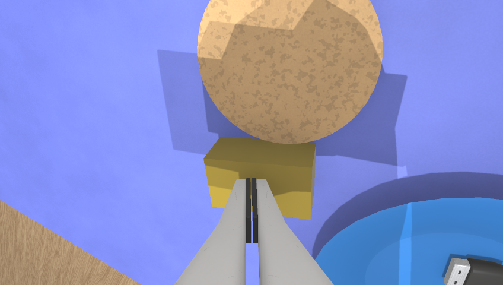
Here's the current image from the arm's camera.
Is the coaster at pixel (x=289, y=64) within 1 inch of the gripper's line of approach?

no

Is the spot at pixel (x=208, y=162) within 1.9 inches of the gripper's line of approach?

yes

Quick one: fingertip distance to the block?

about 0.7 inches

to point at the plug how must the gripper move in left right and up down

5.0 inches right, then 1.8 inches down

Left or right: where is the spot at pixel (x=47, y=64) relative to the jaws?

left

Work out how much the end effector should move sideways and vertically to point at the spot at pixel (x=250, y=98).

0.0 inches left, then 1.7 inches up

